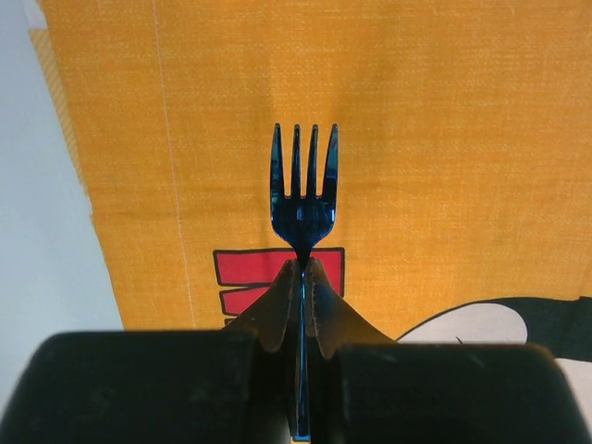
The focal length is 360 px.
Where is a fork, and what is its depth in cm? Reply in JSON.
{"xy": [302, 219], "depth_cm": 13.6}
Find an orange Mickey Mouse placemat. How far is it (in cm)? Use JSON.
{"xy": [459, 101], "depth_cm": 16.6}
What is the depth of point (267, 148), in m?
0.178
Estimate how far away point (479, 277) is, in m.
0.209
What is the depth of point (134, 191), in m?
0.189
